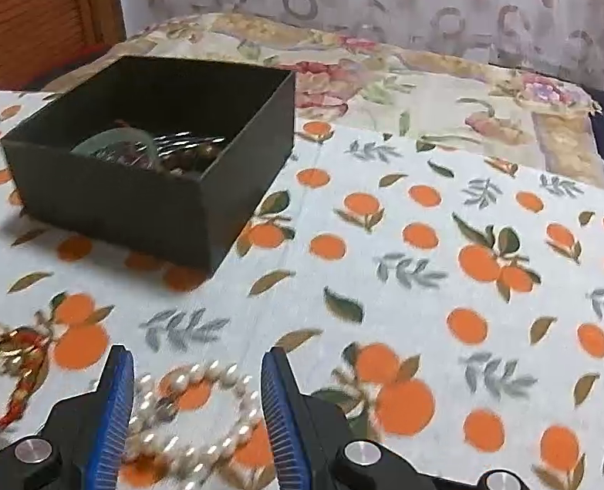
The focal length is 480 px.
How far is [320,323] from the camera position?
0.684ft

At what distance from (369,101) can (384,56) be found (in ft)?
0.93

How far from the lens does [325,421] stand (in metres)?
0.09

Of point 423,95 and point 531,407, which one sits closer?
point 531,407

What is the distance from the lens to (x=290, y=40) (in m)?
1.29

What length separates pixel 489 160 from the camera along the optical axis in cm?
31.9

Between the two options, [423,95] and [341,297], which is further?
[423,95]

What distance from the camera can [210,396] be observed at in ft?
0.58

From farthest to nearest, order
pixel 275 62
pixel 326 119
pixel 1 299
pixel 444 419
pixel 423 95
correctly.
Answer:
1. pixel 275 62
2. pixel 423 95
3. pixel 326 119
4. pixel 1 299
5. pixel 444 419

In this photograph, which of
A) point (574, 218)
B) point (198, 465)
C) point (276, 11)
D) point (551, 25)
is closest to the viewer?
point (198, 465)

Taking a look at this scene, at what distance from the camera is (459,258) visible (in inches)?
9.62

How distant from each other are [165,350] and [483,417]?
13.7cm

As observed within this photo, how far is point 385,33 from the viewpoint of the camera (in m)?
1.90

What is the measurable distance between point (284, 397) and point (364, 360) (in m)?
0.10

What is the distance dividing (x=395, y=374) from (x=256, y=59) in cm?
114.7

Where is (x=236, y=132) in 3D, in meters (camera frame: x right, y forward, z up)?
(-0.042, 0.307, 0.075)

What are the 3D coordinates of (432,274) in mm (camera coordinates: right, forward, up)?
(67, 235, -15)

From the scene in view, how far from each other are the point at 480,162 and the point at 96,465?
1.018 ft

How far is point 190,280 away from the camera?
0.22m

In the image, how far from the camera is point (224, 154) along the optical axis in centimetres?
20.1

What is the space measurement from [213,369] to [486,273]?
14.7cm

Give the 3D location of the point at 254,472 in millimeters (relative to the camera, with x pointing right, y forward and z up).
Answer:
(-14, 156, -81)

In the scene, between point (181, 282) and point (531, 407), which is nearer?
point (531, 407)
